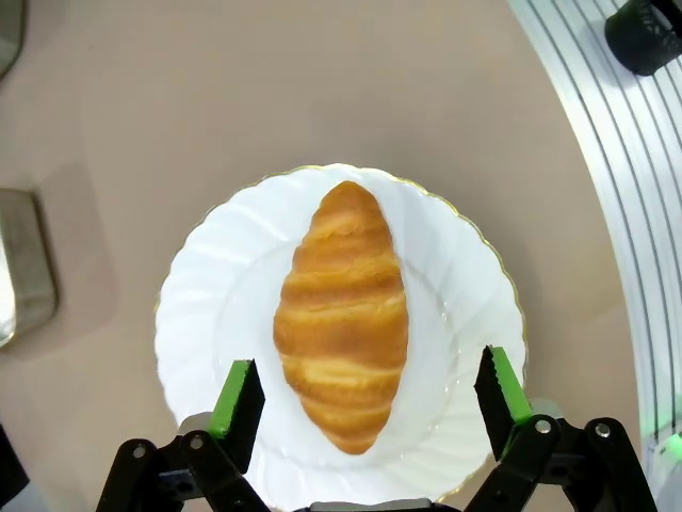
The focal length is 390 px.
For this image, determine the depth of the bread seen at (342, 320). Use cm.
Maybe 17.1 centimeters.
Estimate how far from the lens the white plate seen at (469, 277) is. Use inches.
Maybe 7.8 inches.
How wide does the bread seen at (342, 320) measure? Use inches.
Looks like 2.5 inches.
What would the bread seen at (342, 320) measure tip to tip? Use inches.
It's 4.8 inches long.
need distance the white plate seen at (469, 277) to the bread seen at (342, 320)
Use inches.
The distance is about 2.9 inches.
